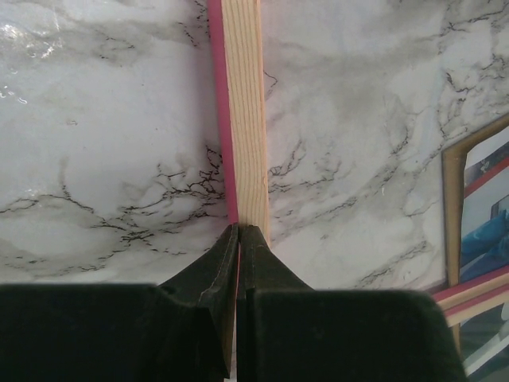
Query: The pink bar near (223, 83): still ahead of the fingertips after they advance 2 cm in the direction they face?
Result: Yes.
